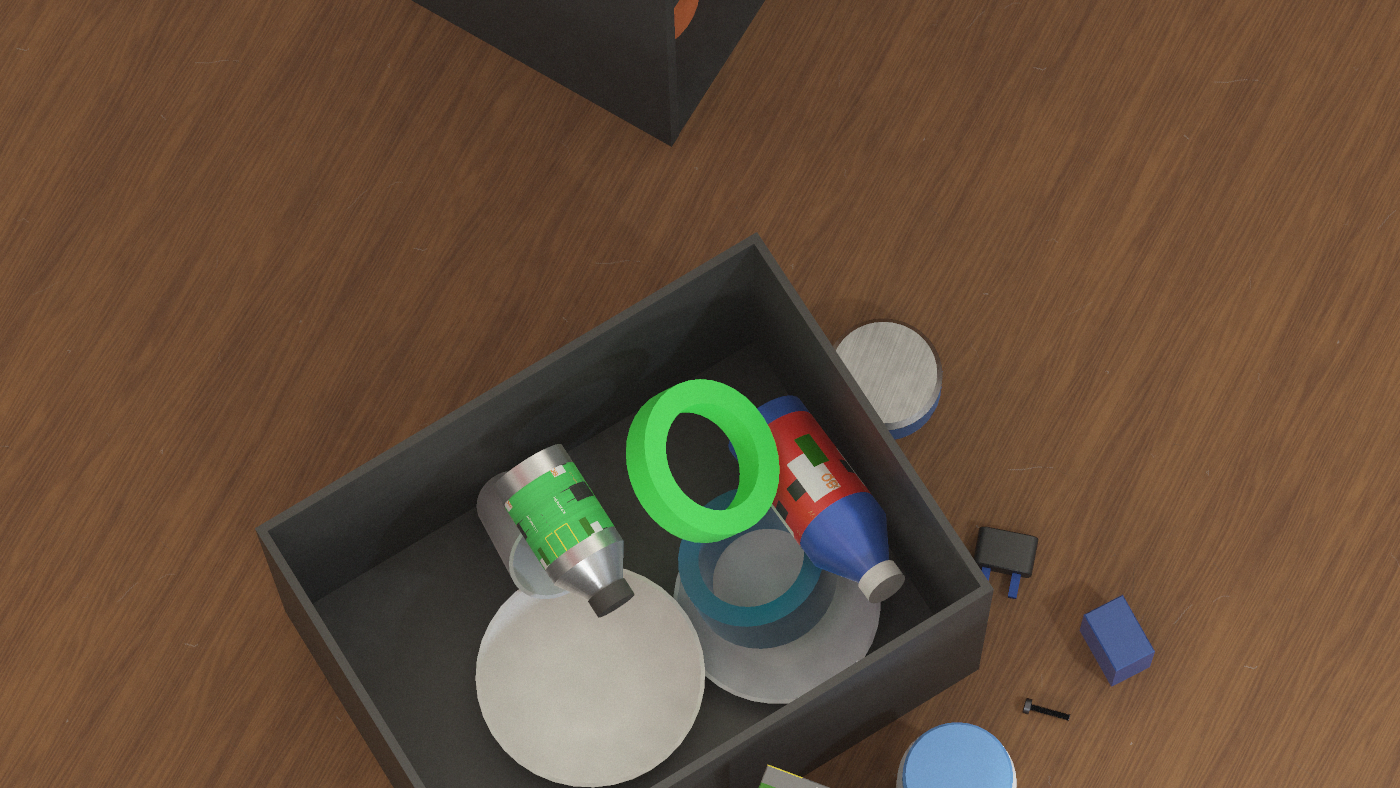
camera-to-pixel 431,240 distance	350 centimeters.
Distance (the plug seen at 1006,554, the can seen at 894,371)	16 centimeters.
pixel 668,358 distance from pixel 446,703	29 centimeters.
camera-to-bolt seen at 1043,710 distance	338 centimeters.
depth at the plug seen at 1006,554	340 centimeters.
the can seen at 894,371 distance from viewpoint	343 centimeters.
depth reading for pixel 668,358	338 centimeters.
